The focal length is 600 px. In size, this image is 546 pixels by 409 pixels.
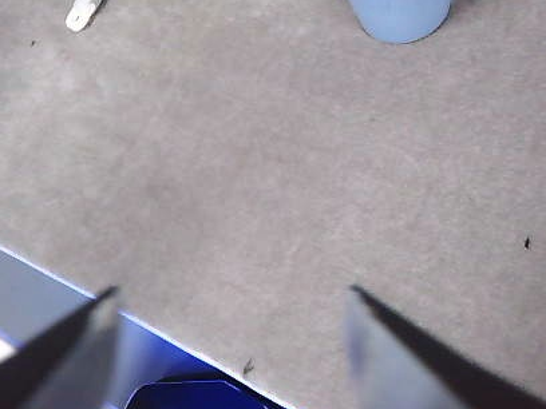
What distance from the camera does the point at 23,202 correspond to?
42.8cm

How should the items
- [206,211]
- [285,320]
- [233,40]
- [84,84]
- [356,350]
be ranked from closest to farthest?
[356,350] < [285,320] < [206,211] < [233,40] < [84,84]

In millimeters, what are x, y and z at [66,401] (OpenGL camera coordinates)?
(-34, -32, -98)

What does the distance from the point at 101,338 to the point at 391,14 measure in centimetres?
28.6

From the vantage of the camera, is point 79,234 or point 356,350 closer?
point 356,350

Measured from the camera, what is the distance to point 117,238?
39.5cm

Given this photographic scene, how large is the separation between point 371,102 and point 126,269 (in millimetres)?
187

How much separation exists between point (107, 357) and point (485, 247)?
0.831 ft

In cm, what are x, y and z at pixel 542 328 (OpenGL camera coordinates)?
(13.1, -6.0, -30.7)

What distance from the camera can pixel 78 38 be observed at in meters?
0.467

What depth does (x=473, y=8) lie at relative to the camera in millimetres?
375

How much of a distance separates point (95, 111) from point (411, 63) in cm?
22.5

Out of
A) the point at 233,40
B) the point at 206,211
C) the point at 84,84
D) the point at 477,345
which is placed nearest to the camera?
the point at 477,345

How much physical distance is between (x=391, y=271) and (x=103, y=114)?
23.6 cm

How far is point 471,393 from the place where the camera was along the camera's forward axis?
0.296 ft

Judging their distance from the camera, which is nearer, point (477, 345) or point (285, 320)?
point (477, 345)

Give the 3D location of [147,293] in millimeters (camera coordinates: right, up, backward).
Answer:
(-78, -56, -375)

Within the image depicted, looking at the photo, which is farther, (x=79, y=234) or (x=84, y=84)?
(x=84, y=84)

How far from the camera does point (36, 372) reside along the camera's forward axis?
90 millimetres

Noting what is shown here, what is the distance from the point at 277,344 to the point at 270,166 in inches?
4.32

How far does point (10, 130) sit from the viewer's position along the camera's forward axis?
45.6 cm

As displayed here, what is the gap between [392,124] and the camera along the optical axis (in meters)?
0.365

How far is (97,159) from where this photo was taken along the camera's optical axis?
422 millimetres
